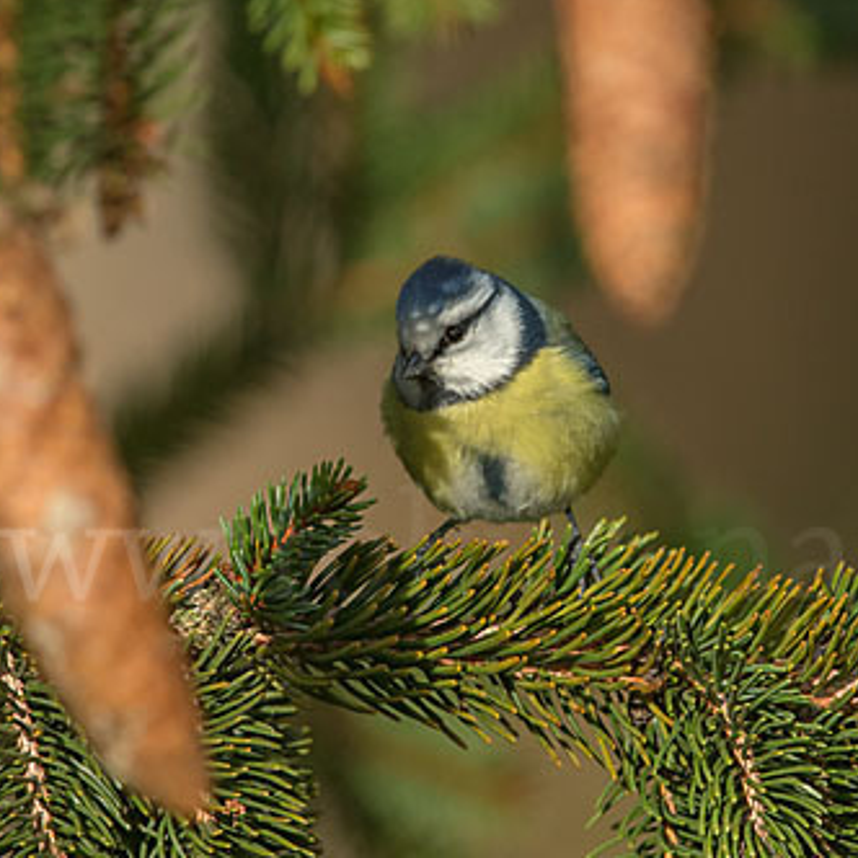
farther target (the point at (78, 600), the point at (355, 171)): the point at (355, 171)
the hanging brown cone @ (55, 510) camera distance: 44.3 centimeters
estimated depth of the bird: 64.6 centimeters
